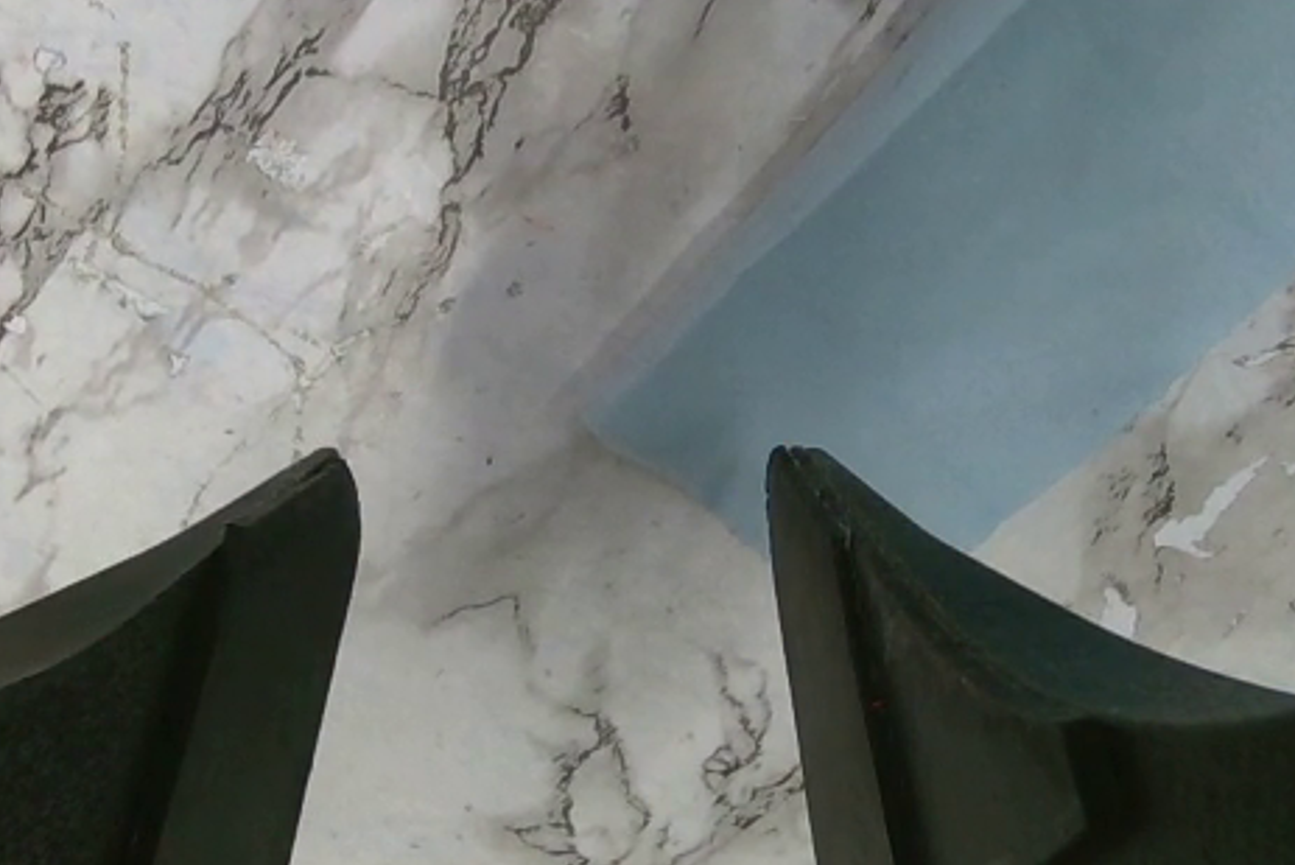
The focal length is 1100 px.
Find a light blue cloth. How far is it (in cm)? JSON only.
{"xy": [1229, 20], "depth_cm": 15.2}
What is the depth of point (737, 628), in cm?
18.4
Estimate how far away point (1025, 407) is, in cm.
16.9
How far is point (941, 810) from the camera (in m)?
0.076
